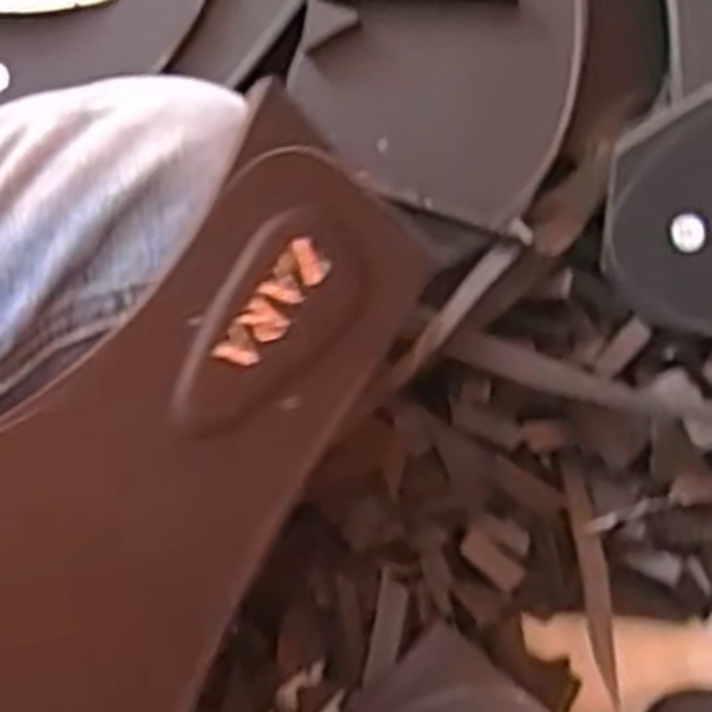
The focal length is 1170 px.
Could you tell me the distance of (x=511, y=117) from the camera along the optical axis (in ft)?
1.437

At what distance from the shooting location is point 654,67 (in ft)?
1.525

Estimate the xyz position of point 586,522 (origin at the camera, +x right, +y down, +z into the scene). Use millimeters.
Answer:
(81, 59, 446)

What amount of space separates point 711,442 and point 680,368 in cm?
3.0

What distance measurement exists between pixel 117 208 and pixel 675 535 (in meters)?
0.246

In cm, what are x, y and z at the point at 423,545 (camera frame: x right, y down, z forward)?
(2.4, 7.0, 45.1)

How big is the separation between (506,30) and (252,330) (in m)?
0.171

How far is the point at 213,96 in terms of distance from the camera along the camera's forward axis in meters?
0.368

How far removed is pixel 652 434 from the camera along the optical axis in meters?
0.458

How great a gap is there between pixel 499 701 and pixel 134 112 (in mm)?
230

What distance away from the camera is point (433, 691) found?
41.9 cm

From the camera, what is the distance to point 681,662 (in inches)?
18.52

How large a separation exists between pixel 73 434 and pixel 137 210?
2.82 inches

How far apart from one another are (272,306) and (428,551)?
0.483 feet

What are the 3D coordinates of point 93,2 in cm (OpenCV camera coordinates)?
(-10.4, -14.1, 45.0)

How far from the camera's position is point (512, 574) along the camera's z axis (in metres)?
0.448

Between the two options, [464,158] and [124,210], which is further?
[464,158]

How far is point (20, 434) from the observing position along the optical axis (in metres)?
0.304

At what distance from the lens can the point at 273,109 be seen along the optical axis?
1.169 ft

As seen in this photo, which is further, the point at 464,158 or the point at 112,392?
the point at 464,158

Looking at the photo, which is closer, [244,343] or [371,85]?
[244,343]
